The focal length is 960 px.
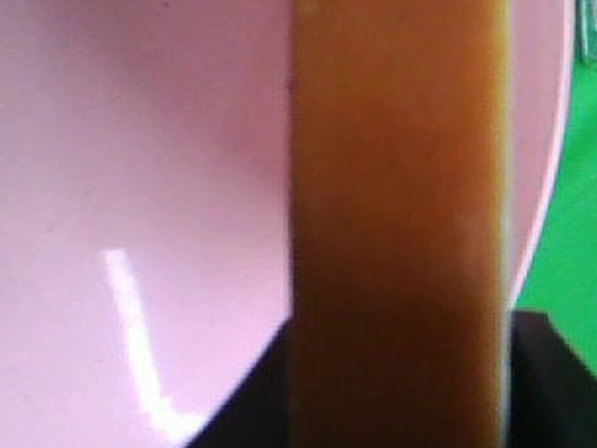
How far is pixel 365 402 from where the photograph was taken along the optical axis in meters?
0.08

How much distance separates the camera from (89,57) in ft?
0.54

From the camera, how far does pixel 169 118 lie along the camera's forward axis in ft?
0.58

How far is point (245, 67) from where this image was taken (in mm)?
185

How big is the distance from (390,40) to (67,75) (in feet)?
0.33

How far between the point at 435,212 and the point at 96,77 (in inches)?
4.14

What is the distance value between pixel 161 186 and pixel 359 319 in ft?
0.37

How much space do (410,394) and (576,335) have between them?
254 millimetres

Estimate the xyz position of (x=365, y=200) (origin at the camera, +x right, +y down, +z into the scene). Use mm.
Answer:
(5, -2, 74)

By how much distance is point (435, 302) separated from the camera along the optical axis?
0.08 m

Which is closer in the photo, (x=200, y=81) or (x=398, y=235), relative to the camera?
(x=398, y=235)

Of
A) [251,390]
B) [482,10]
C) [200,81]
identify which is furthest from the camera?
[200,81]

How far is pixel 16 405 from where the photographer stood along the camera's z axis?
7.13 inches

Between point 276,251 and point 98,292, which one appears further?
point 276,251

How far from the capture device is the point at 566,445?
3.38 inches

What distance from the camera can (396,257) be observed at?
7.5 cm

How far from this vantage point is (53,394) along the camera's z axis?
0.608ft

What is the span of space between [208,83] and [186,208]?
0.97 inches

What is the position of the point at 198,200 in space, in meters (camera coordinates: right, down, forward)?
(-0.019, -0.005, 0.190)

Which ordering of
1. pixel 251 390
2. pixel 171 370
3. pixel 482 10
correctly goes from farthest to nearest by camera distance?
pixel 171 370
pixel 251 390
pixel 482 10

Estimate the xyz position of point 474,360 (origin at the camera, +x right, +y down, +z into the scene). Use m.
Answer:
(0.014, 0.011, 0.077)

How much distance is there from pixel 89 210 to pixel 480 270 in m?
0.11

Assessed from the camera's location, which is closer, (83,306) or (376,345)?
(376,345)
